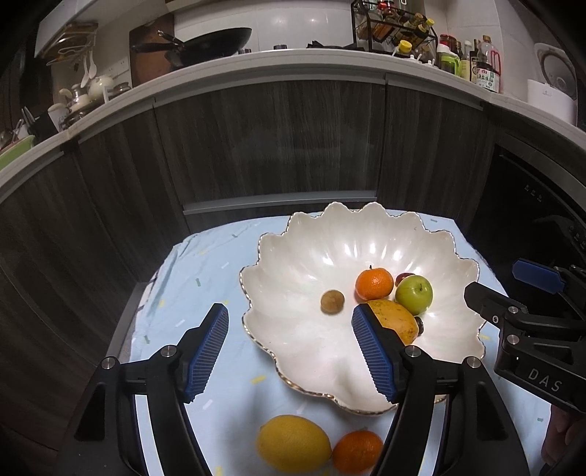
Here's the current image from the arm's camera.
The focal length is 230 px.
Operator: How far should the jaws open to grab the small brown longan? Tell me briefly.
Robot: 0.028 m, roughly.
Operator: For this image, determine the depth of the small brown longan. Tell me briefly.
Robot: About 0.253 m from the camera.
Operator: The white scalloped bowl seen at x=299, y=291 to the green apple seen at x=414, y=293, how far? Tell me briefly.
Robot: They're about 0.142 m apart.
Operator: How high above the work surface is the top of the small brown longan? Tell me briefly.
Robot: It reaches 0.028 m.
